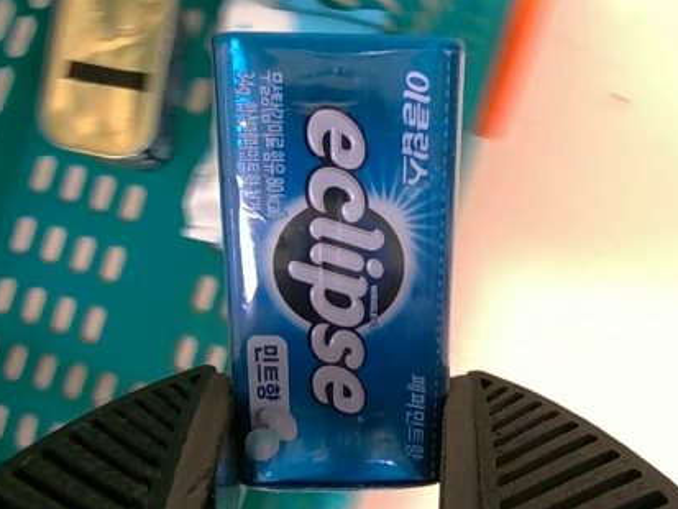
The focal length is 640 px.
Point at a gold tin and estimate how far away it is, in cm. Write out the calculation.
Location: (109, 59)
Opposite edges: (46, 52), (169, 62)
Size in pixels = √((169 − 46)² + (62 − 52)²) = 123 px
Actual size ≈ 6.2 cm
Depth = focal length × actual size ÷ size in pixels = 640 × 6.2 ÷ 123 = 32.3 cm
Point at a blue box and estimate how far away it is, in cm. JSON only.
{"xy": [340, 248], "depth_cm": 10.8}
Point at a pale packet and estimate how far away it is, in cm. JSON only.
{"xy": [291, 10], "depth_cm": 33.4}
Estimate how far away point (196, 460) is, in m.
0.095
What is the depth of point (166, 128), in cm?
35.8
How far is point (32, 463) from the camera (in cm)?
9.0
